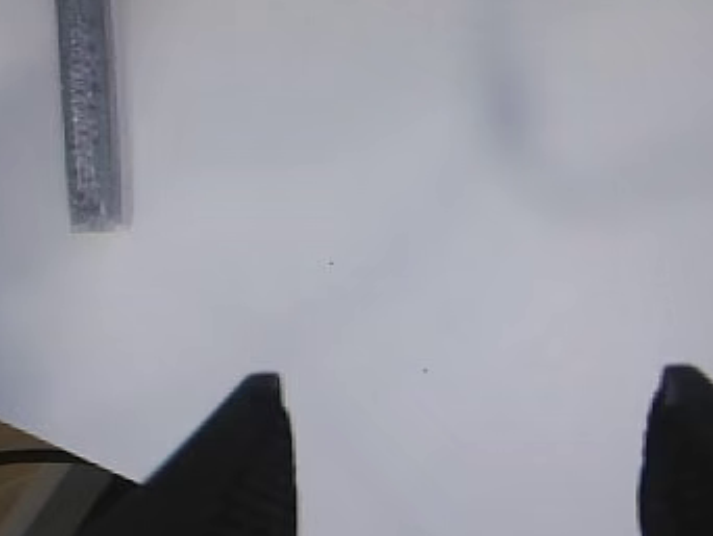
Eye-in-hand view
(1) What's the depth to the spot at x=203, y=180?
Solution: 35.5cm
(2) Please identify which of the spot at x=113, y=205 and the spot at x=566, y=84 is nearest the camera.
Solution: the spot at x=566, y=84
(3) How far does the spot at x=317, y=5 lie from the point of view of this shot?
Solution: 33.0cm
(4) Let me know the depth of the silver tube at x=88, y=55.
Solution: 34.7cm
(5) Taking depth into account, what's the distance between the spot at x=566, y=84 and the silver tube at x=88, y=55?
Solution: 15.8cm
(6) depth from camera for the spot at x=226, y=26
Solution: 34.1cm
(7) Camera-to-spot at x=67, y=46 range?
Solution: 34.7cm
